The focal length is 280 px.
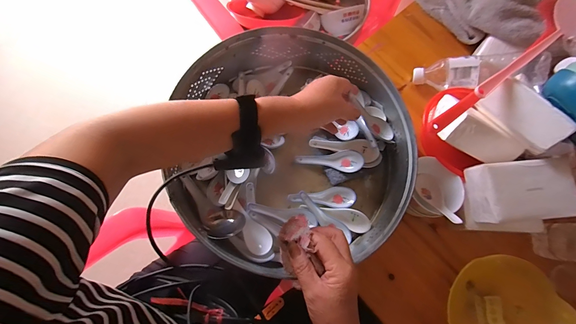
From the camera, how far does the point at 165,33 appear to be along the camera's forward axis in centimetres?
171.0

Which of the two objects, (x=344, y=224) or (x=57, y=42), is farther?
(x=57, y=42)

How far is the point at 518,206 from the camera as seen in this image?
0.417m

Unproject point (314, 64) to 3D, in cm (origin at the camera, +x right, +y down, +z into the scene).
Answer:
(5.3, -19.5, 56.8)

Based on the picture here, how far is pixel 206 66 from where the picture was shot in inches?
19.16

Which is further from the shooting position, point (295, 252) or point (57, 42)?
point (57, 42)

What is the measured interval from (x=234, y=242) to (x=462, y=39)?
2.027 ft

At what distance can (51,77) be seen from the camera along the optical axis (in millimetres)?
1353

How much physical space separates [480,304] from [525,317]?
2.52 inches

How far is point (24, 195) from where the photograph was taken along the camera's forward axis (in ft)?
0.640

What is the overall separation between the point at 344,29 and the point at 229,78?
339mm

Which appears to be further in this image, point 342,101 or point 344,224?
point 344,224

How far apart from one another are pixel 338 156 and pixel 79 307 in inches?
16.08

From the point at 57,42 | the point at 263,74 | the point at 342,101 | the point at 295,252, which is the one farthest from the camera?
the point at 57,42

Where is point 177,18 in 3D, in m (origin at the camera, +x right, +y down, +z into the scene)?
(-0.668, -0.870, 1.711)

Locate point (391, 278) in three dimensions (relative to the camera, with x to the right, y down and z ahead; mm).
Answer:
(181, 204, 495)

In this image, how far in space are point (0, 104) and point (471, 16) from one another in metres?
1.760

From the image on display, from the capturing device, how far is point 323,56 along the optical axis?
0.535 metres

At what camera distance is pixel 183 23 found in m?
1.729

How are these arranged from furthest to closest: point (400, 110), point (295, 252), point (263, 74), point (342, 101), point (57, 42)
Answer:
point (57, 42)
point (263, 74)
point (400, 110)
point (342, 101)
point (295, 252)

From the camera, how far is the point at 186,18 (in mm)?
1722

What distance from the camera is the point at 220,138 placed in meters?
0.327

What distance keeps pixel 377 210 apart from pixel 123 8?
1.798 meters
